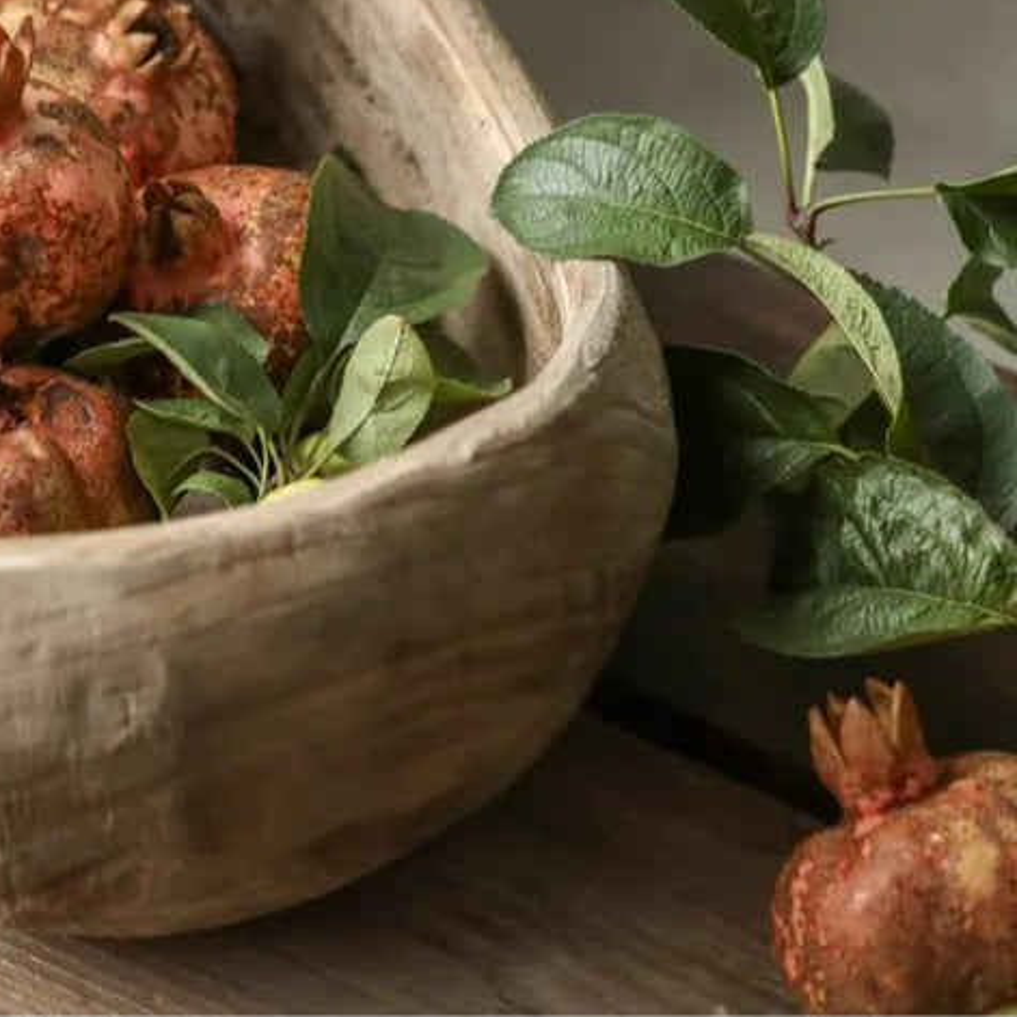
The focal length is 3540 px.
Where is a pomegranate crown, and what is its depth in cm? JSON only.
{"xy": [871, 750], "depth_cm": 78.3}
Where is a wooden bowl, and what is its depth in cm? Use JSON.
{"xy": [137, 629], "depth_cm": 73.8}
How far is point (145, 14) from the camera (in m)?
0.94
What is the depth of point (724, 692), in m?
0.90
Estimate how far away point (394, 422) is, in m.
0.82
